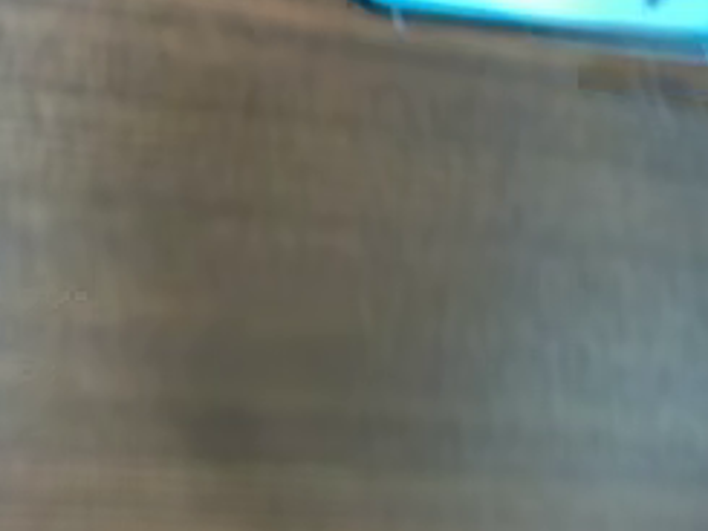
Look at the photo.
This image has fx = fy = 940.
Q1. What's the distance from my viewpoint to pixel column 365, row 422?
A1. 0.160m

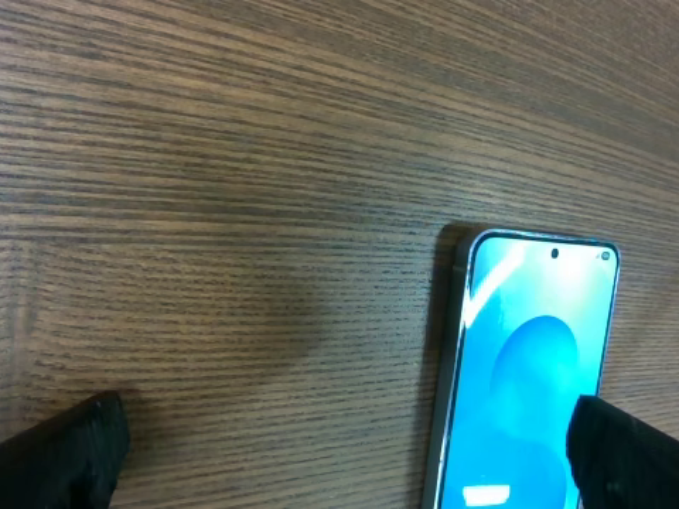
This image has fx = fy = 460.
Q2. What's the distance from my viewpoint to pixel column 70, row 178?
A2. 0.092m

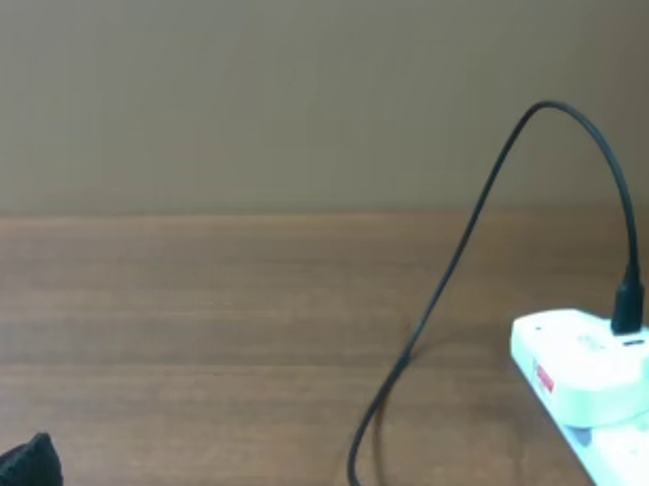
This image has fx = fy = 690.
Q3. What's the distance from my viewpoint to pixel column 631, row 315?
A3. 0.334m

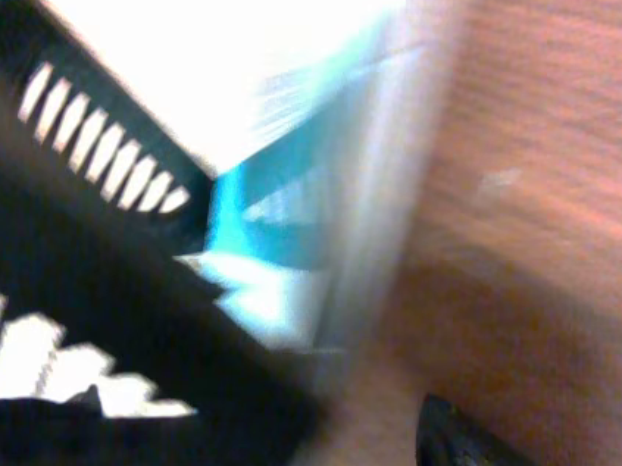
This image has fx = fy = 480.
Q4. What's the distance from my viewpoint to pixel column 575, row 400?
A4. 0.087m

